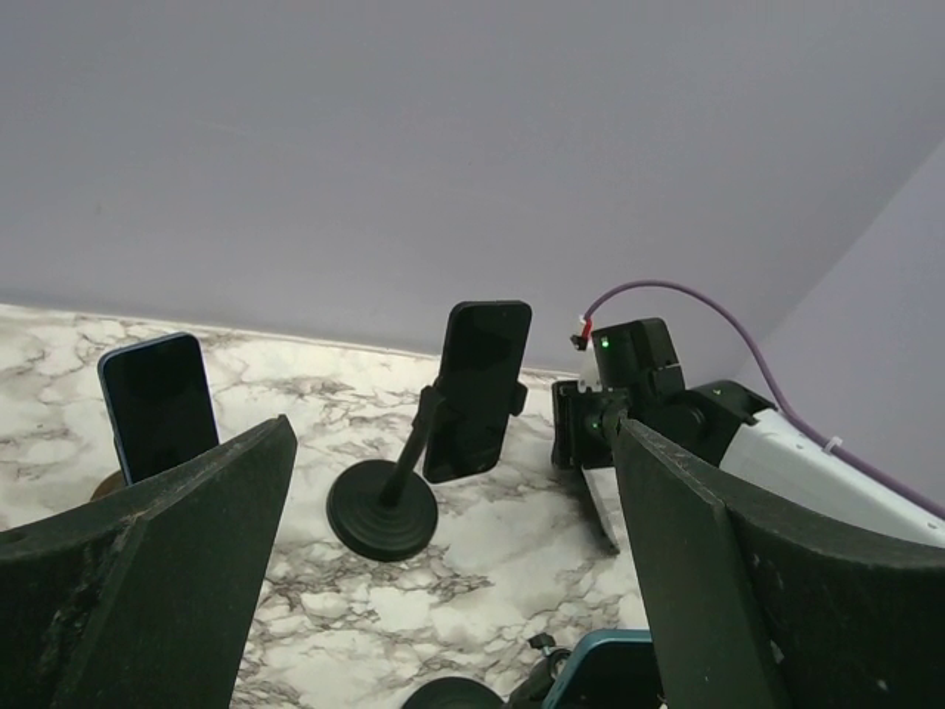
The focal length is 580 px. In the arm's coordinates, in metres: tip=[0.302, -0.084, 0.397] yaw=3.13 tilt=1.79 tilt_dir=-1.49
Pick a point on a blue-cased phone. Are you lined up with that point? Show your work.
Blue-cased phone: at (613, 672)
Going straight down, the gripper lands: below the image
Gap right in the image ≈ 0.140 m
Gap up in the image ≈ 0.028 m
Image right, in the arm's axes = (cos(yaw), sin(yaw)) = (cos(3.13), sin(3.13)) = (-1.000, 0.012)
Image up, in the arm's axes = (-sin(yaw), cos(yaw)) = (-0.012, -1.000)
Move = gap right × image right + gap up × image up = 0.140 × (-1.000, 0.012) + 0.028 × (-0.012, -1.000) = (-0.140, -0.026) m
Goal = tip + move = (0.302, -0.084) + (-0.140, -0.026) = (0.162, -0.110) m
Length of the move = √((-0.140)² + (-0.026)²) = 0.142 m
Lined up (within 0.02 m)? 0.142 ≥ 0.02, so no
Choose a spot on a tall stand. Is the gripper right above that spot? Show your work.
Tall stand: at (408, 467)
Going straight down, the gripper lands: below the image
Gap right in the image ≈ 0.056 m
Gap up in the image ≈ 0.263 m
Image right, in the arm's axes = (cos(yaw), sin(yaw)) = (cos(3.13), sin(3.13)) = (-1.000, 0.012)
Image up, in the arm's axes = (-sin(yaw), cos(yaw)) = (-0.012, -1.000)
Move = gap right × image right + gap up × image up = 0.056 × (-1.000, 0.012) + 0.263 × (-0.012, -1.000) = (-0.059, -0.262) m
Goal = tip + move = (0.302, -0.084) + (-0.059, -0.262) = (0.243, -0.346) m
Length of the move = √((-0.059)² + (-0.262)²) = 0.269 m
Lined up (within 0.02 m)? 0.269 ≥ 0.02, so no
